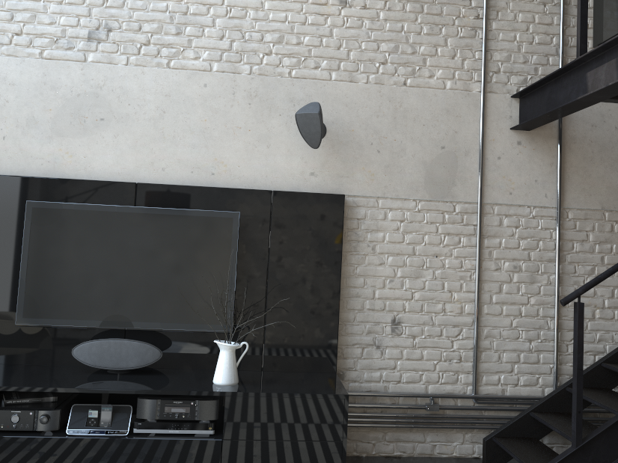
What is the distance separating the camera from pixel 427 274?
454 centimetres

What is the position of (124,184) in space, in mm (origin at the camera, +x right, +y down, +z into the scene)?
(-1184, -305, 4294)

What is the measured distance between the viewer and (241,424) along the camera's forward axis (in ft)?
12.2

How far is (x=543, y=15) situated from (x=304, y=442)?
334 cm

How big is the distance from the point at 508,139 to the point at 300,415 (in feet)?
7.75

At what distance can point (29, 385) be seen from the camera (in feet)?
12.1

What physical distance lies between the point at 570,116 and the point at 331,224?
1903 mm

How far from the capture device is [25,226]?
4.18 meters

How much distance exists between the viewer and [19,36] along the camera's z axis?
436cm

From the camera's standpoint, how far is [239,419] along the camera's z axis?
373cm

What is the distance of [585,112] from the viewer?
4635mm

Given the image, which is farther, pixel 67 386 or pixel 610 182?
pixel 610 182

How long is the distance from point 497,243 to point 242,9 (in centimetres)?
239

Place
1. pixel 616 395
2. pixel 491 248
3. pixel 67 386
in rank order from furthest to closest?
pixel 491 248 > pixel 616 395 > pixel 67 386

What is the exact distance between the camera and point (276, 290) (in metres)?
4.36

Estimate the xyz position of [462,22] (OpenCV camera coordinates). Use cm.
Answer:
(109, -149, 458)

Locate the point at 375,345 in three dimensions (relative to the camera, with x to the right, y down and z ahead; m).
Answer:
(0.45, 0.77, 4.50)

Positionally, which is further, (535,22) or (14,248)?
(535,22)

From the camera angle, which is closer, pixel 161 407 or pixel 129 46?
pixel 161 407

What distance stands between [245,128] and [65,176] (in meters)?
1.21

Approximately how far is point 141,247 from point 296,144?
1.22 m

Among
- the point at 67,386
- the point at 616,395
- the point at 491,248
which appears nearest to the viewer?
the point at 67,386

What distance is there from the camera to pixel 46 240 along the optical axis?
4190 millimetres
